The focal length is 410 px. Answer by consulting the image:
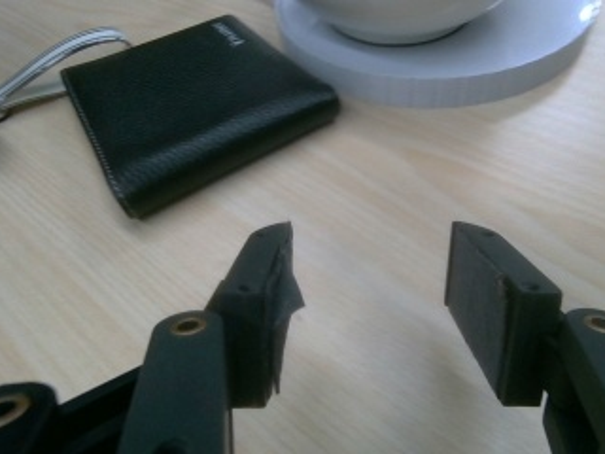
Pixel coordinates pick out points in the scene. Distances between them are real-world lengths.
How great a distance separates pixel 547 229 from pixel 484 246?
78mm

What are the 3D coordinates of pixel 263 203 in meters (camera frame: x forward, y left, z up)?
(0.169, 0.015, 0.010)

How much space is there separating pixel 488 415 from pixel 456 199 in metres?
0.078

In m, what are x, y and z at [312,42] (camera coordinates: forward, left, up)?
(0.205, -0.006, 0.092)

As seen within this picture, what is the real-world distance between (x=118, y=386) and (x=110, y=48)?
24.4cm

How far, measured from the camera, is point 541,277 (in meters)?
0.071

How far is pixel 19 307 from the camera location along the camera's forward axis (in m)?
0.157

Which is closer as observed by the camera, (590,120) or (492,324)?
(492,324)

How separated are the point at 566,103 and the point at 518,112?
0.023 meters

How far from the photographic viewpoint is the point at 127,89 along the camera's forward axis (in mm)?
199

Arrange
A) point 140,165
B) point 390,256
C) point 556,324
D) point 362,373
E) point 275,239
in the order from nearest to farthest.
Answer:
point 556,324, point 275,239, point 362,373, point 390,256, point 140,165

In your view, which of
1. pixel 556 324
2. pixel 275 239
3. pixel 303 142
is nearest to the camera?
pixel 556 324

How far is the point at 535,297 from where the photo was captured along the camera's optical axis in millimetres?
66

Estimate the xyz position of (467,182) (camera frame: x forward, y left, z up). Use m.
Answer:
(0.159, -0.066, 0.018)

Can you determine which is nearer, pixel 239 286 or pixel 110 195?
pixel 239 286

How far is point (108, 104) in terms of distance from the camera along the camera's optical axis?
19.3 cm

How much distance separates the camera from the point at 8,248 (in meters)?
0.175

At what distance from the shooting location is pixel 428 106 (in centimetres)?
18.6

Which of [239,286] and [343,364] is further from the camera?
[343,364]

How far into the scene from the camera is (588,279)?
0.422 feet

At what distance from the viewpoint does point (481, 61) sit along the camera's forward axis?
0.587ft

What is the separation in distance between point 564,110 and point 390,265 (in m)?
0.113

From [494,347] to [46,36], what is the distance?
321 millimetres
